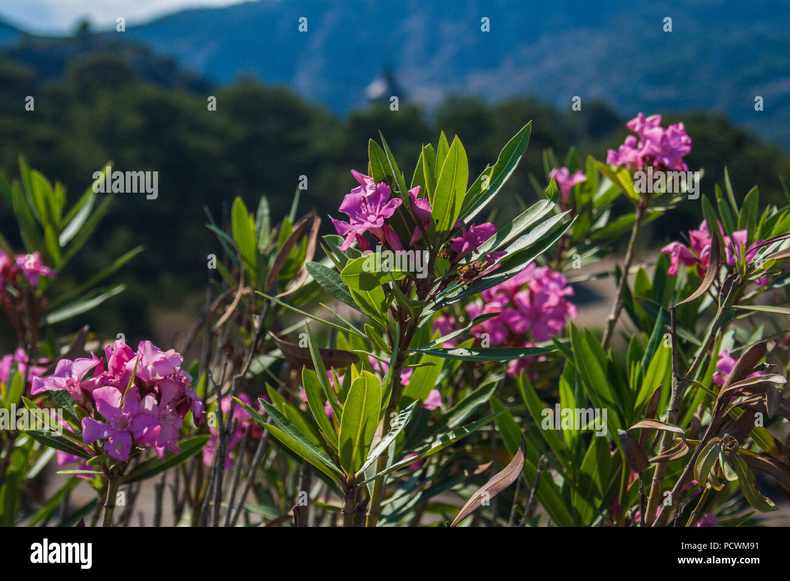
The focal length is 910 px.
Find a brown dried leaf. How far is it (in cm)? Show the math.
Pixel: (494, 485)
Opposite edges: (450, 525), (524, 456)
Size in pixels = sqrt((524 - 450)**2 + (525 - 456)**2) = 101 px
Real size ~ 7.2 cm
Depth = focal length * real size / size in pixels = 910 * 7.2 / 101 = 64.9 cm
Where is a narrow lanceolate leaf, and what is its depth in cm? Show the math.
Pixel: (487, 354)
Opposite edges: (416, 352), (555, 350)
Size in pixels = sqrt((555 - 416)**2 + (352 - 350)**2) = 139 px
Real size ~ 10.0 cm
Depth = focal length * real size / size in pixels = 910 * 10.0 / 139 = 65.5 cm
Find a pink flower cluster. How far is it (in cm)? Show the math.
Pixel: (129, 397)
Opposite edges: (34, 378), (202, 413)
Size in pixels = sqrt((202 - 34)**2 + (413 - 378)**2) = 172 px
Real size ~ 12.6 cm
Depth = focal length * real size / size in pixels = 910 * 12.6 / 172 = 66.7 cm
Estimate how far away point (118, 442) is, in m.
0.655
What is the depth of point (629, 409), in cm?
80.1
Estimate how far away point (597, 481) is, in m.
0.802
